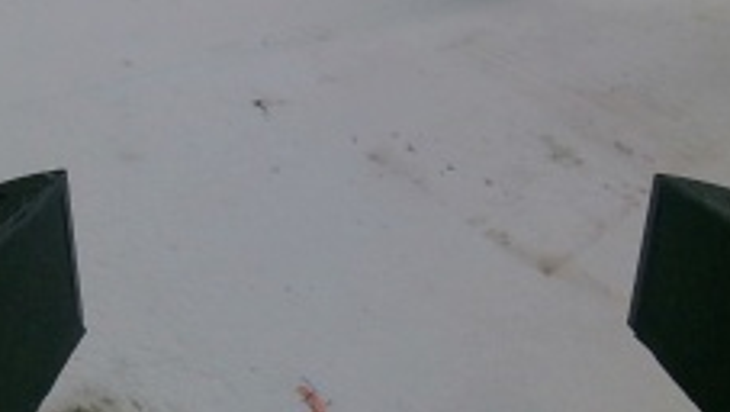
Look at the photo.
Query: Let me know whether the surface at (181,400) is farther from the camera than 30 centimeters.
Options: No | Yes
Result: No
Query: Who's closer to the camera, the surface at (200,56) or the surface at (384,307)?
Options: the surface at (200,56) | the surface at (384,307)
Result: the surface at (384,307)
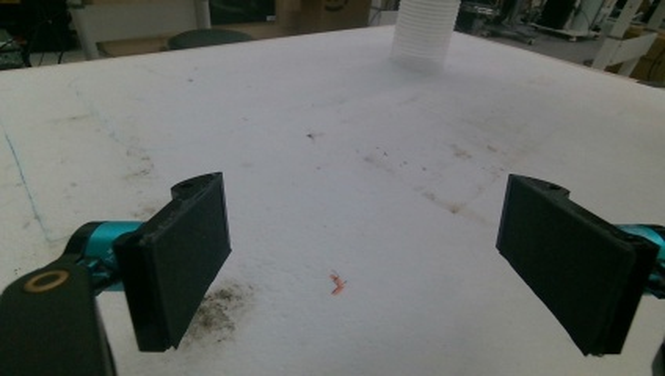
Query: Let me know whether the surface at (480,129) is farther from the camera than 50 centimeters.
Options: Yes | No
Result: No
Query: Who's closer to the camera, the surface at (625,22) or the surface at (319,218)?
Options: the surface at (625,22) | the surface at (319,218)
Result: the surface at (319,218)
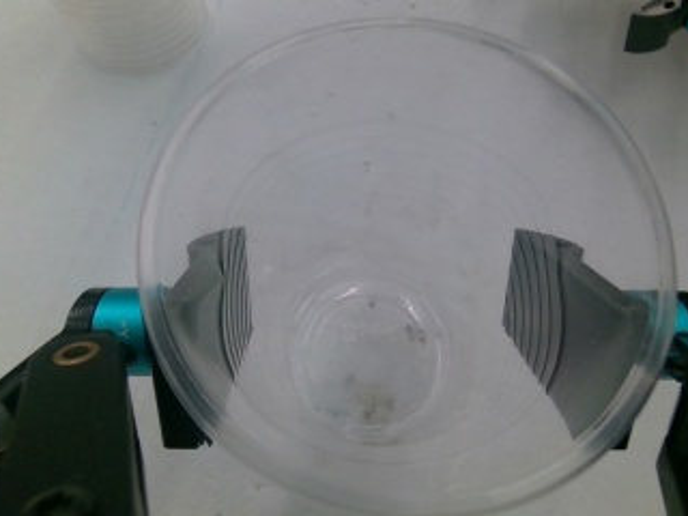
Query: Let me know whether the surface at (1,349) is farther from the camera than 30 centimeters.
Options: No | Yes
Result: No
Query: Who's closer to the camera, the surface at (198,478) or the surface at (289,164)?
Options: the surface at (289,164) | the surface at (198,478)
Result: the surface at (289,164)
